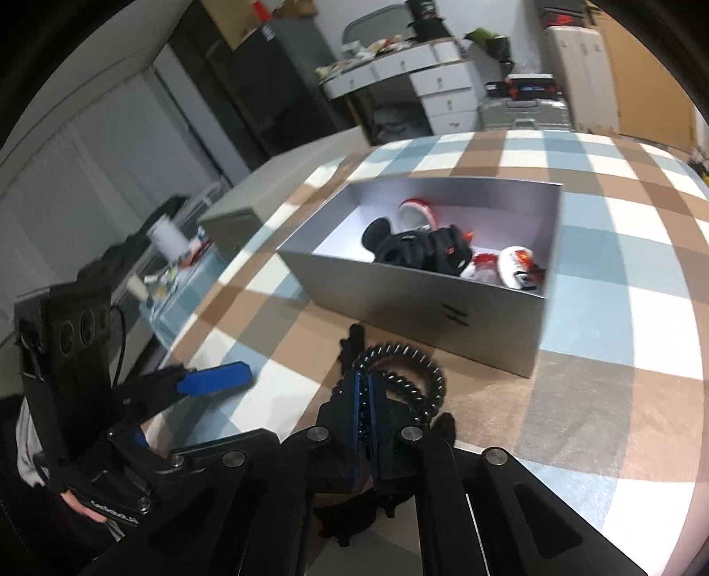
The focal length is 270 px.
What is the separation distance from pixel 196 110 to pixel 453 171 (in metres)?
3.17

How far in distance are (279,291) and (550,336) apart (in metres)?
0.25

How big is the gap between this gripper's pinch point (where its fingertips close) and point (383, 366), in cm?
3.5

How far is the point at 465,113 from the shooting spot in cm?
120.2

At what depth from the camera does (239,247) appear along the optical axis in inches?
24.41

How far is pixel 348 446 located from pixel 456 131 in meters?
1.77

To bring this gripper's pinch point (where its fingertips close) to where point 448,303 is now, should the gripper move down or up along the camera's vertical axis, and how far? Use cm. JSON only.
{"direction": "up", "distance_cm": 3.8}

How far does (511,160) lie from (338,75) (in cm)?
171.3

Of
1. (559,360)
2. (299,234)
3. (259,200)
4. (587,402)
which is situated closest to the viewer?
(587,402)

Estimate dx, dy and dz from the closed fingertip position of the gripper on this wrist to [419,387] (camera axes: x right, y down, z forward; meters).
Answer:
(0.032, 0.009, 0.020)

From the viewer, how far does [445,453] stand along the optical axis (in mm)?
68

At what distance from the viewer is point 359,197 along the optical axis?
0.24 metres

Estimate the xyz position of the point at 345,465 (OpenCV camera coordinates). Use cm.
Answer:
(-0.5, 4.4, 6.8)

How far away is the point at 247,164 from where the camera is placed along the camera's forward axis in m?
2.46

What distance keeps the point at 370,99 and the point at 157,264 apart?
1925 millimetres

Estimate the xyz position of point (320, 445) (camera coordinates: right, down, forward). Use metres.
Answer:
(-0.012, 0.040, 0.072)

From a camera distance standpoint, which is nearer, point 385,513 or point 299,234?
point 385,513

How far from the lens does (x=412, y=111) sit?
152.5 centimetres

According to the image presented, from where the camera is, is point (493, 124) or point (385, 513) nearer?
point (385, 513)

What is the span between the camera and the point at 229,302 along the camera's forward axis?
0.32m

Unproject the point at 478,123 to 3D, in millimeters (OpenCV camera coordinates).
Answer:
(671, -1065, 1212)

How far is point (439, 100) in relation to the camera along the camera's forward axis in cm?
120.6

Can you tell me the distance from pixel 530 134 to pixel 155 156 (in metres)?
3.44

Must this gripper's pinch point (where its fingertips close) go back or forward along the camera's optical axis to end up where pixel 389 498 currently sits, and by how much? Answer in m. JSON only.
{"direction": "back", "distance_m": 0.023}

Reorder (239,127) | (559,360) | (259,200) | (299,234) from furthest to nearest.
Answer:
1. (239,127)
2. (259,200)
3. (299,234)
4. (559,360)

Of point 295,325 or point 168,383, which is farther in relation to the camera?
point 295,325

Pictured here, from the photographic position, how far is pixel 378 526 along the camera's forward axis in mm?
104
